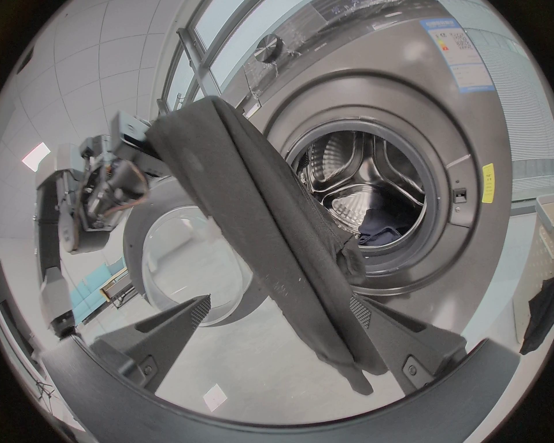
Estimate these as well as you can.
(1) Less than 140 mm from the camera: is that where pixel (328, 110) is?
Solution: no
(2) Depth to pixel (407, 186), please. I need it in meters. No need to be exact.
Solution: 0.38 m, roughly.
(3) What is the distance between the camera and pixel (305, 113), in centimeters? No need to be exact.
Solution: It's 23 cm away.
